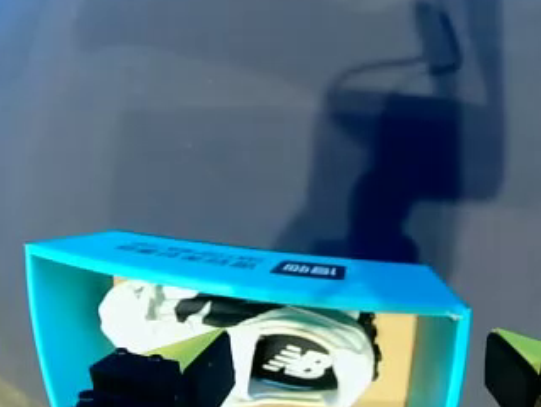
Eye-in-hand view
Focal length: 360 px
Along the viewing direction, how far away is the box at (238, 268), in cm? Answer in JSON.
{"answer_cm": 27.8}
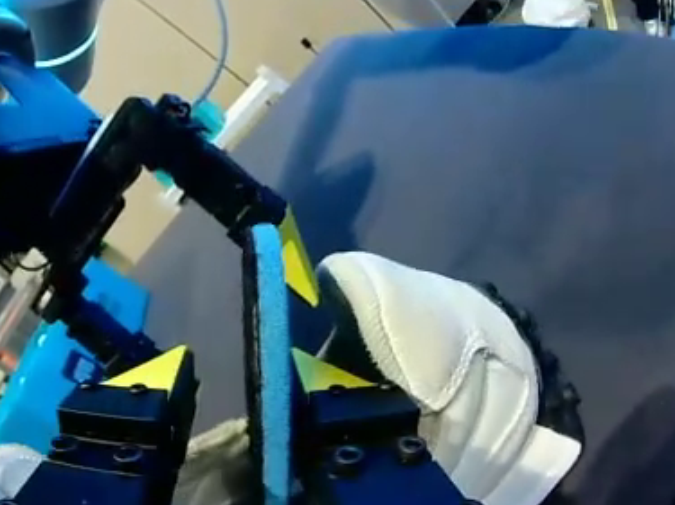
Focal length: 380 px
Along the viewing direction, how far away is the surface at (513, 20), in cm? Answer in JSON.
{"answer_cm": 160.3}
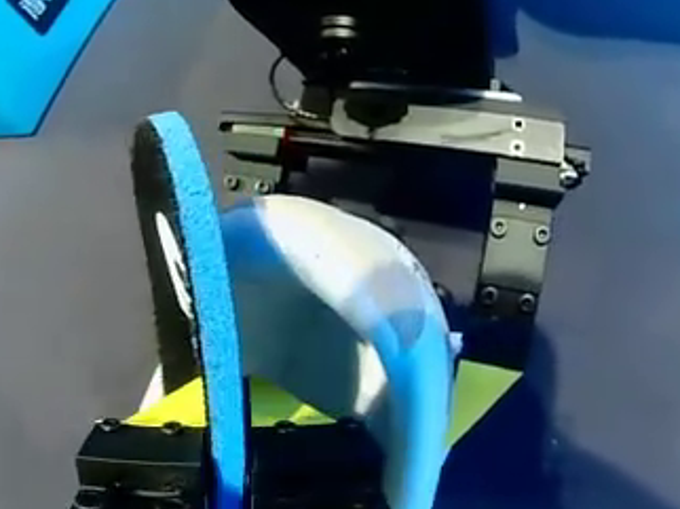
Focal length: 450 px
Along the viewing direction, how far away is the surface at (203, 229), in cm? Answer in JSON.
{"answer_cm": 8.4}
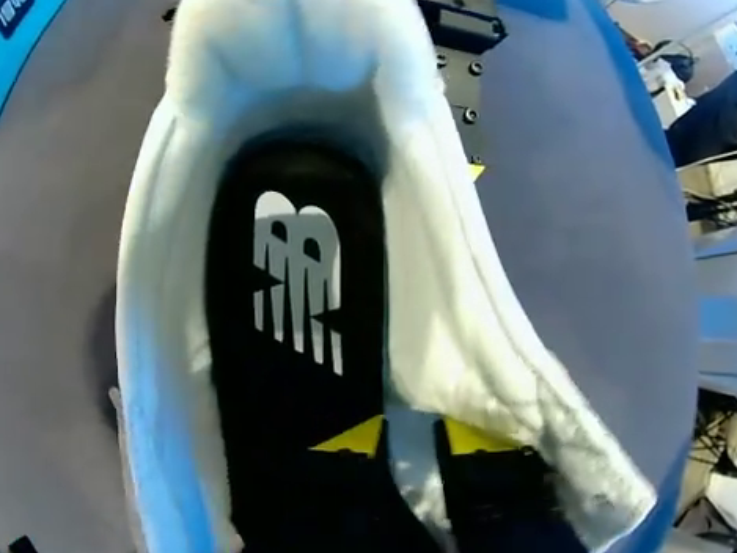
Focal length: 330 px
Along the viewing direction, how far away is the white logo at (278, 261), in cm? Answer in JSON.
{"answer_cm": 10.6}
